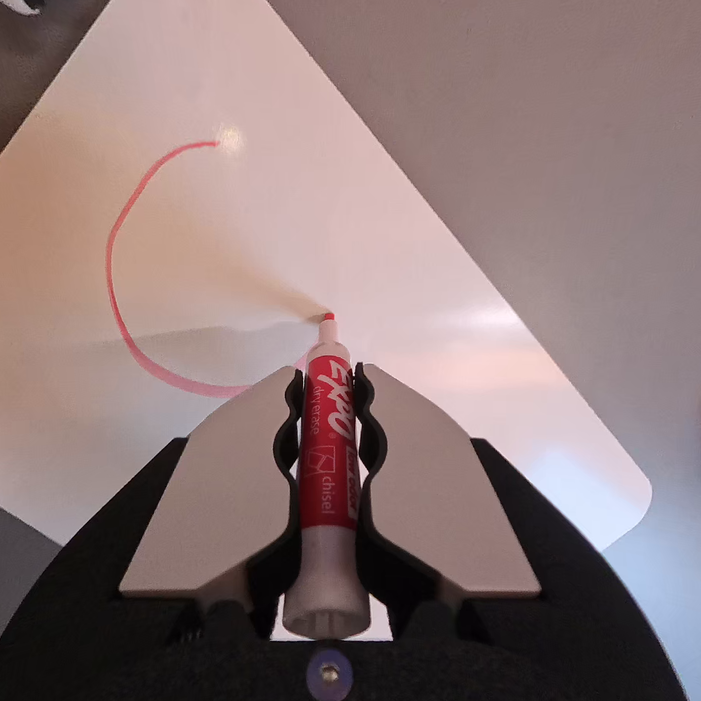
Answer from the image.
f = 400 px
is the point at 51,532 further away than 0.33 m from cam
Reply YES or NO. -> NO
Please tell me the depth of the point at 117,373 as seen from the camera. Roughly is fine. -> roughly 0.17 m
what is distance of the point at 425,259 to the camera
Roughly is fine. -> roughly 0.18 m
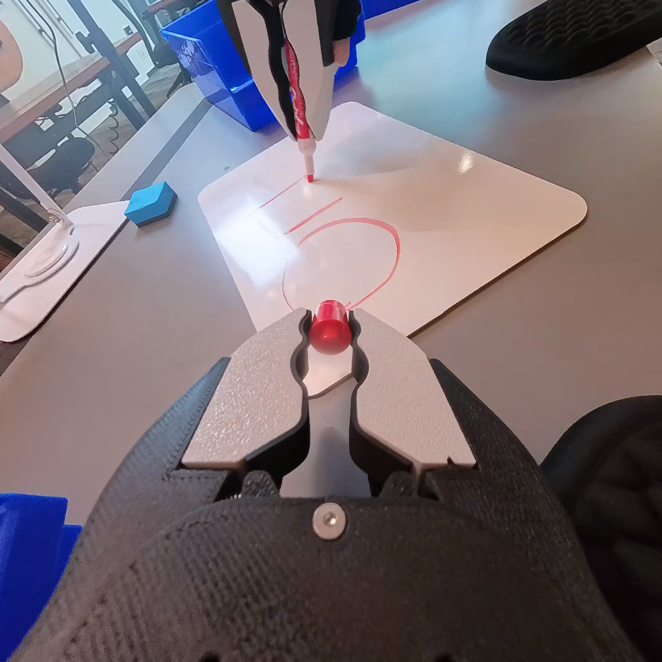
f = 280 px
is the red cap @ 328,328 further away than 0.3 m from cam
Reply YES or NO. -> NO
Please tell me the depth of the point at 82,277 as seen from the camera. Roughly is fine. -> roughly 0.33 m
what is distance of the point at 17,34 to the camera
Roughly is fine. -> roughly 3.17 m
